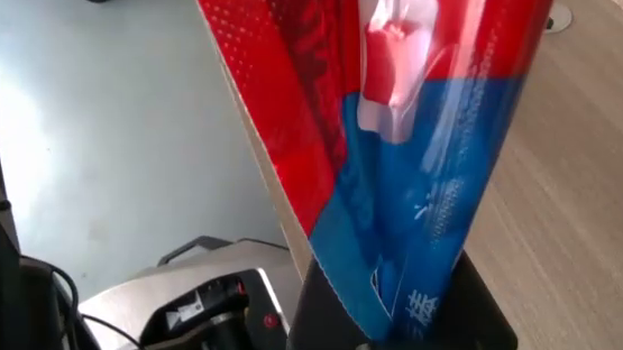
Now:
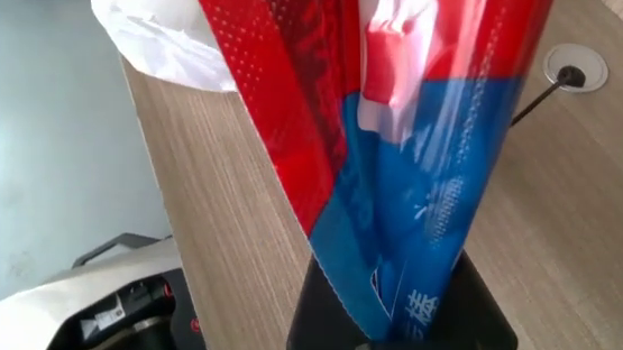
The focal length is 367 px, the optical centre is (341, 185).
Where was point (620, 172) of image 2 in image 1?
[577, 92]
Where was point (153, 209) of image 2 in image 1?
[207, 186]
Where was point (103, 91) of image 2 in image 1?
[165, 88]
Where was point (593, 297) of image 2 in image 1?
[550, 175]
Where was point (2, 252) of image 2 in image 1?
[85, 221]
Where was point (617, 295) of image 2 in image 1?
[568, 173]
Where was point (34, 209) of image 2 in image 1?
[109, 186]
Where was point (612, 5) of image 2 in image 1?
out of view
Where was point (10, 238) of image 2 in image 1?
[91, 210]
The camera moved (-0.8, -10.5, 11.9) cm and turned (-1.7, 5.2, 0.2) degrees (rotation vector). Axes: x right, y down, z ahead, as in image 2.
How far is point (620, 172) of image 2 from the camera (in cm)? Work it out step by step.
Same point in image 1: (577, 92)
Lens distortion: small
Corrected for the turn = (577, 92) rotated by (1.7, -5.2, -0.2) degrees = (534, 85)
Disparity in y = 85 - 172 = -87 px
Pixels from centre = 85 - 185 = -100 px
Depth = (focal length · move down - pixels from centre · move ahead) / disparity = (367 · (-10.5) - (-100) · 11.9) / (-87) = (-3853.5 - (-1190)) / (-87) = -2663.5 / (-87) = 30.6 cm
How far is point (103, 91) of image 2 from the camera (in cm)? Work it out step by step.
Same point in image 1: (165, 88)
Lens distortion: small
Corrected for the turn = (165, 88) rotated by (1.7, -5.2, -0.2) degrees = (120, 72)
Disparity in y = 72 - 91 = -19 px
Pixels from centre = 72 - 185 = -113 px
Depth = (focal length · move down - pixels from centre · move ahead) / disparity = (367 · (-10.5) - (-113) · 11.9) / (-19) = (-3853.5 - (-1344.7)) / (-19) = -2508.8 / (-19) = 132.0 cm
